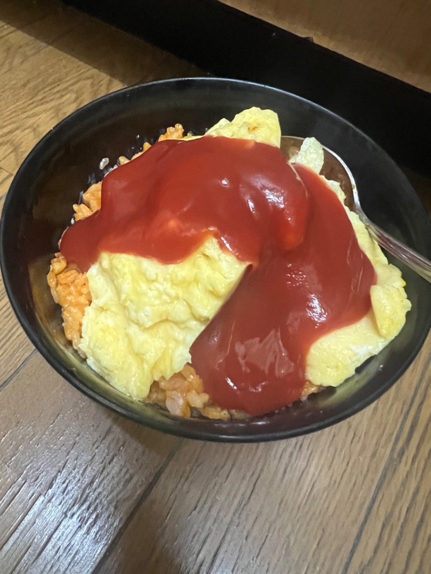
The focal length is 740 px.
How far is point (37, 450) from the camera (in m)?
0.338
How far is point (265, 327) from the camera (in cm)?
29.6
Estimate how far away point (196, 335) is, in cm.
29.4
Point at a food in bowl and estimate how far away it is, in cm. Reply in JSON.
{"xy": [223, 274], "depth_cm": 27.9}
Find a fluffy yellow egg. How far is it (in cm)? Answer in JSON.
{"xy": [152, 313], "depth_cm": 28.7}
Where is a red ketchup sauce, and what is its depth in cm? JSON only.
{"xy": [260, 235], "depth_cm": 28.3}
